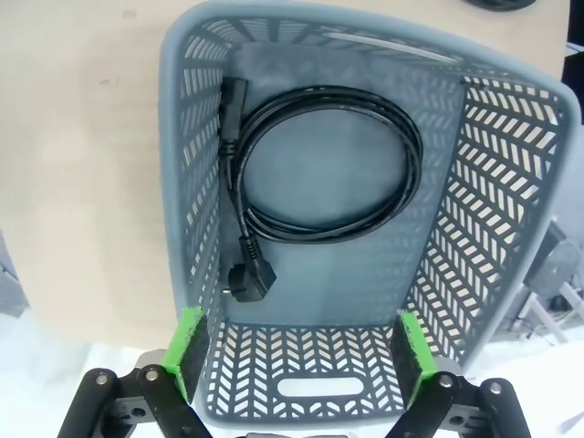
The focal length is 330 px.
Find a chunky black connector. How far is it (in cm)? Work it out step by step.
Position in the image: (250, 278)
Edges: (231, 269), (272, 269)
Span in pixels = 272 − 231 = 41 px
Actual span ≈ 3.8 cm
Depth = focal length × actual span ÷ span in pixels = 330 × 3.8 ÷ 41 = 30.6 cm
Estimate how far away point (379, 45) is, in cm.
16.6
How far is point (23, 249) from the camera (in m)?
0.291
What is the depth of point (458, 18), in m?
0.212
